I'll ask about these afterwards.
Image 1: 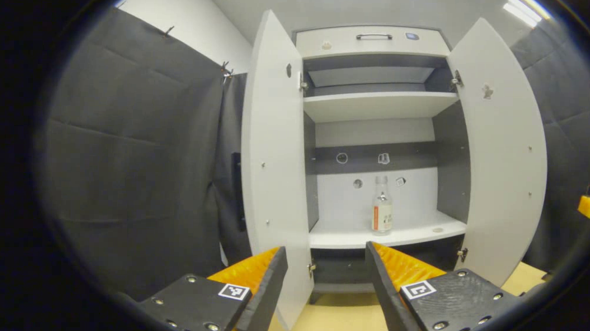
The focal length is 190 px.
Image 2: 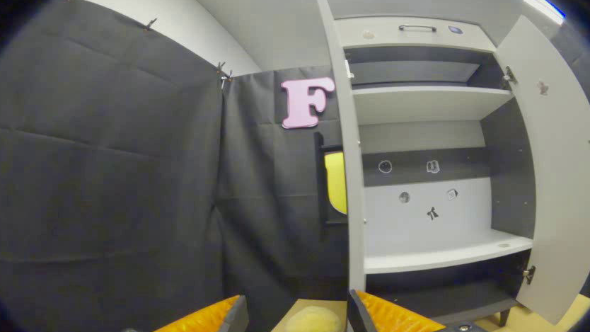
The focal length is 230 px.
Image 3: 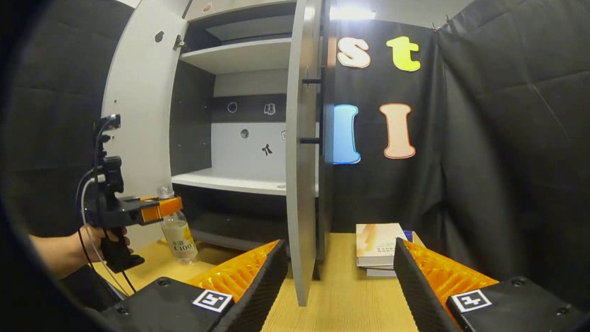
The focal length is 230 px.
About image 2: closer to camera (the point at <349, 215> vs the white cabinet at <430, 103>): the point at <349, 215>
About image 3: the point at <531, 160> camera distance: 41.2 centimeters
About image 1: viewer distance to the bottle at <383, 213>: 22.2 centimeters
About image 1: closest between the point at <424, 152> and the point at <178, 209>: the point at <424, 152>
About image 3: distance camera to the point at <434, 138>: 97.5 centimeters
